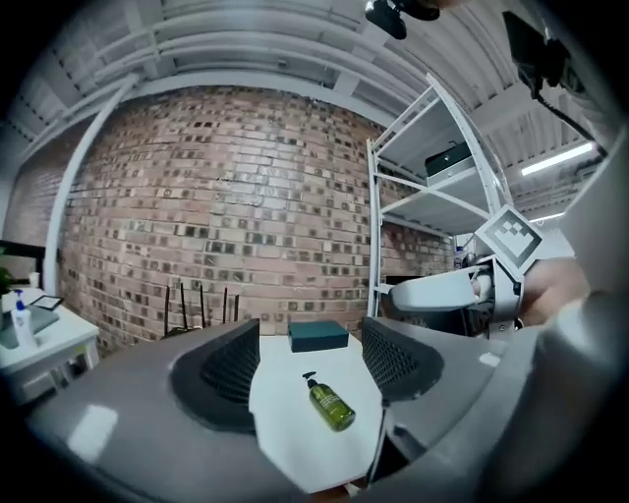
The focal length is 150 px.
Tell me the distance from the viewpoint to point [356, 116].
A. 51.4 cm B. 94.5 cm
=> B.
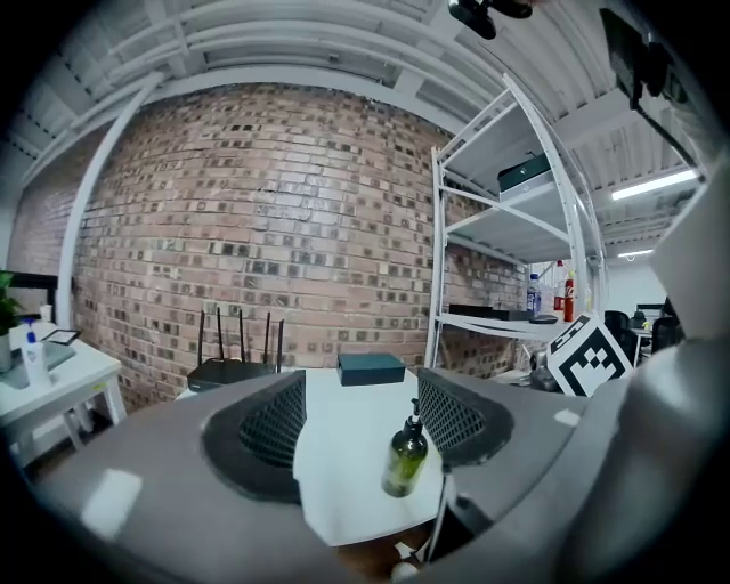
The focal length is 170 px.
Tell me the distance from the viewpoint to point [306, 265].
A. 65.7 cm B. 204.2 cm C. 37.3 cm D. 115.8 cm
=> A.
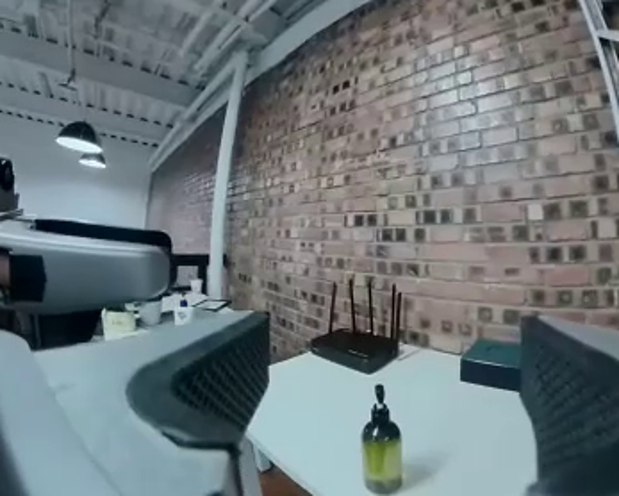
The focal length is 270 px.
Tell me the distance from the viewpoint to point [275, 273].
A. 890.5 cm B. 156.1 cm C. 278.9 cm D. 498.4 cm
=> B.
